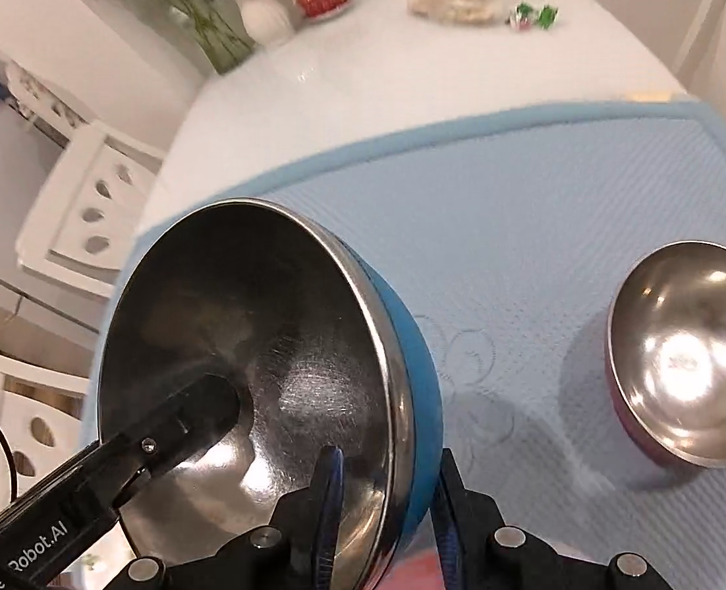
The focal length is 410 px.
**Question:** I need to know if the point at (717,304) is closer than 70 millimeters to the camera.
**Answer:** No

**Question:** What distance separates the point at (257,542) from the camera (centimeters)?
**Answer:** Approximately 6.8 centimeters

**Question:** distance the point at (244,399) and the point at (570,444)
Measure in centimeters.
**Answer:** Approximately 19.1 centimeters

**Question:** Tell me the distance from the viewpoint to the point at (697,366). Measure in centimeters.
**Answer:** Approximately 17.0 centimeters

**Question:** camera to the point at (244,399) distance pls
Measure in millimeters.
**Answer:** Approximately 161 millimeters

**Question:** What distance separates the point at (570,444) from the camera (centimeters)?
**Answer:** Approximately 21.2 centimeters

